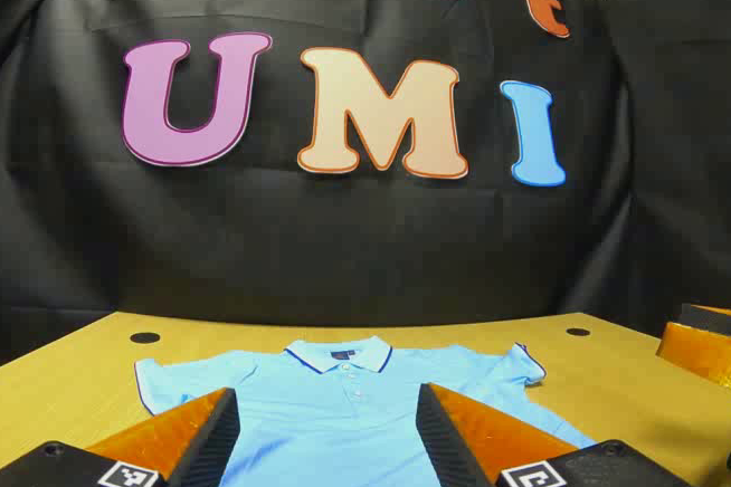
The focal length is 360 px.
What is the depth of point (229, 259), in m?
0.651
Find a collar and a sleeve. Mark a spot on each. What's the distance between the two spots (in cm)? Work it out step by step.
Collar: at (370, 354), depth ~ 48.9 cm
Sleeve: at (171, 385), depth ~ 35.7 cm
Gap across the image ~ 24.3 cm
Depth gap = 48.9 - 35.7 = 13.2 cm
Straight-line distance = sqrt(gap across the image**2 + depth gap**2) = sqrt(24.3**2 + 13.2**2) = 27.7 cm
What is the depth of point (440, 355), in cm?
49.4
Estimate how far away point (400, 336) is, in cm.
61.4
